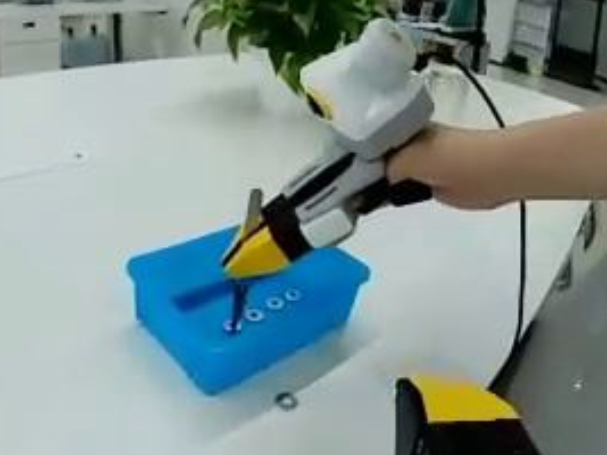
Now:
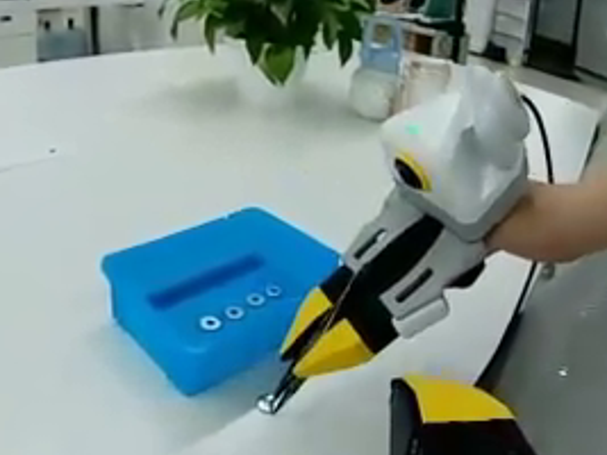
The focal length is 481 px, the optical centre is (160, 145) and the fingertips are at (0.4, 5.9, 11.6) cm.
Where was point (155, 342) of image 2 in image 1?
[178, 343]
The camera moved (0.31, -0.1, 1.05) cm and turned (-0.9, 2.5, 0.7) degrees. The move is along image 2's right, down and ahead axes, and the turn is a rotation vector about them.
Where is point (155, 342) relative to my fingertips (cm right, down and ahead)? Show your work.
Match in image 1: (178, 343)
Lens distortion: too large to triangulate
Depth ~ 30.3 cm
Right of the camera ~ -0.3 cm
Down from the camera ~ 13.2 cm
Offset = (right, down, depth) - fingertips = (-0.3, 13.2, 30.3) - (0.4, 5.9, 11.6) = (-0.7, 7.3, 18.7) cm
Is that point where the fingertips would close? no
